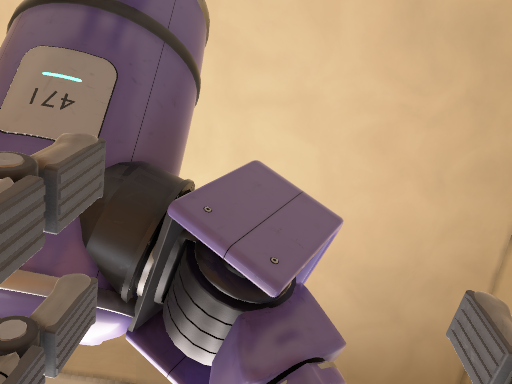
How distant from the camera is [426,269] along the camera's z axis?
2.464 meters

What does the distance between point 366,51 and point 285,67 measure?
423mm

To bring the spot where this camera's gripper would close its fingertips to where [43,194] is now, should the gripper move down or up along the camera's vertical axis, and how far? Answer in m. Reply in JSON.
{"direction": "up", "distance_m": 0.029}

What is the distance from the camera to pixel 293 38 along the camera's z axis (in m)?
2.136

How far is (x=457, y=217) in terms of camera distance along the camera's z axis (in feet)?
7.881

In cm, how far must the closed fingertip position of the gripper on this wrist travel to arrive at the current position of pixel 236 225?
18.1

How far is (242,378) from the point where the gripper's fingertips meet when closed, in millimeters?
175

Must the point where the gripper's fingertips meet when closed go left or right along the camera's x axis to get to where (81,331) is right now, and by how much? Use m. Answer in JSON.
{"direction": "left", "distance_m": 0.071}

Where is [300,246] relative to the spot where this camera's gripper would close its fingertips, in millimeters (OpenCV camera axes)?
(28, 14, 189)

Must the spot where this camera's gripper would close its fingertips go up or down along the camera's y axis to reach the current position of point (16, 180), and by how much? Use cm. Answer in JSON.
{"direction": "up", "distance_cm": 3.2}

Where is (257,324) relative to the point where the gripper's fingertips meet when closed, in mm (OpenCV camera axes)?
(-7, 73, 175)

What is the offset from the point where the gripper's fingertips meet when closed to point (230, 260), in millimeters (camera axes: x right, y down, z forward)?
(-27, 21, 159)

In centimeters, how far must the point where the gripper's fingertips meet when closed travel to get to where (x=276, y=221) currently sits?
20.4

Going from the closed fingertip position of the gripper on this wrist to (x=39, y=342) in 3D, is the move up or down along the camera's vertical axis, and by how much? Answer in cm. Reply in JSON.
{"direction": "down", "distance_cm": 1.8}

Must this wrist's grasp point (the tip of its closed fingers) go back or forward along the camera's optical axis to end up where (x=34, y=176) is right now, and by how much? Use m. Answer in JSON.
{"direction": "back", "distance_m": 0.049}

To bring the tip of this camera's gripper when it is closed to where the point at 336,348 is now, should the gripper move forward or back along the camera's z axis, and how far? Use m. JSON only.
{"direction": "forward", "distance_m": 0.189}

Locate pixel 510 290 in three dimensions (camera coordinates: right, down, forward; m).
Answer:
(1.423, 0.551, 2.371)

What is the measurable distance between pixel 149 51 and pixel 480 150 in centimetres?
230.9

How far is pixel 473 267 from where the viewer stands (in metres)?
2.478

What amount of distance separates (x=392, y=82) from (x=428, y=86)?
0.641ft
